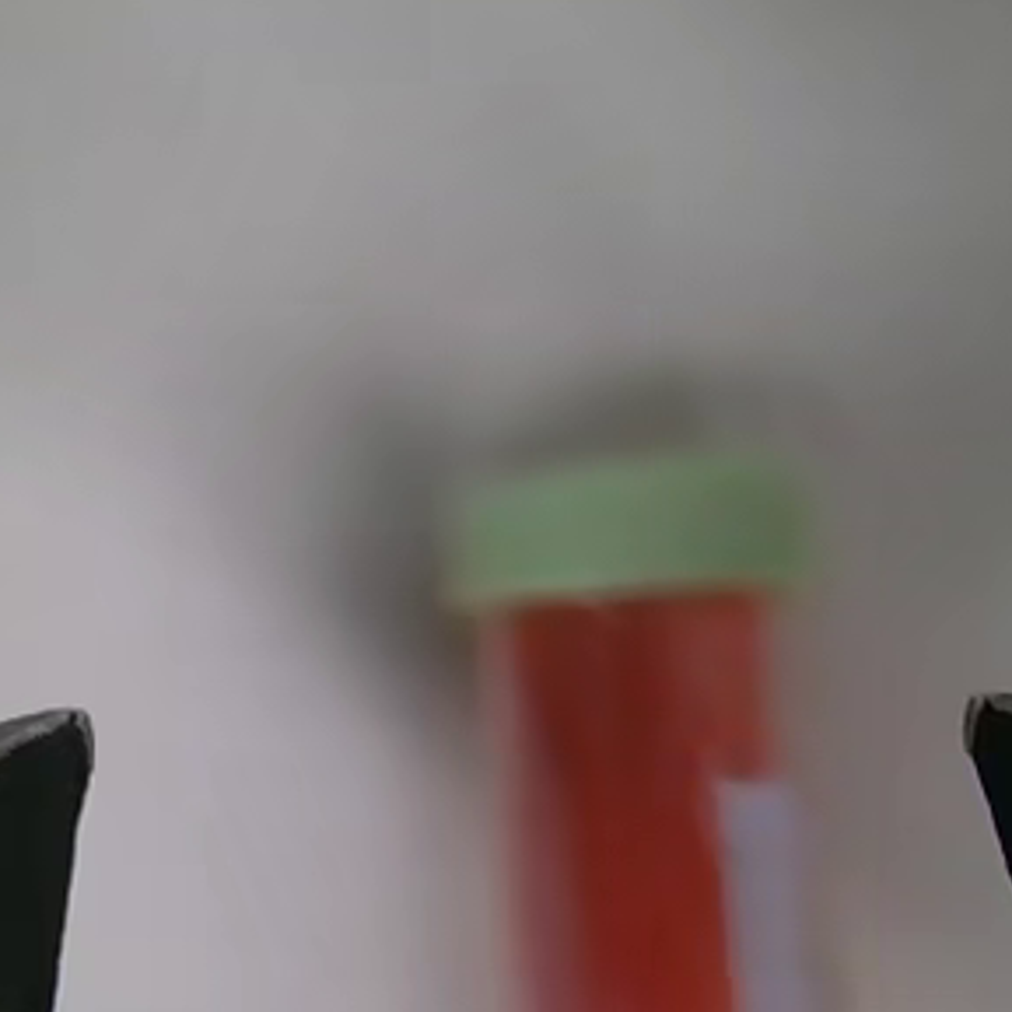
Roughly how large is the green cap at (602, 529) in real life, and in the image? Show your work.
Real size ≈ 3.2 cm
Opposite edges: (453, 539), (799, 517)
Apparent size = sqrt((799 - 453)^2 + (539 - 517)^2) = 347 px
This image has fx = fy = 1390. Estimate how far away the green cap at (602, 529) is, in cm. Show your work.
Depth = focal length * real size / apparent size = 1390 * 3.2 / 347 = 12.8 cm
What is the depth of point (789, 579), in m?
0.126
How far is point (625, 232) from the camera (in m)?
0.145
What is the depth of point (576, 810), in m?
0.128
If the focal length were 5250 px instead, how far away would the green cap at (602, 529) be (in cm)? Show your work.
Depth = focal length * real size / apparent size = 5250 * 3.2 / 347 = 48.4 cm
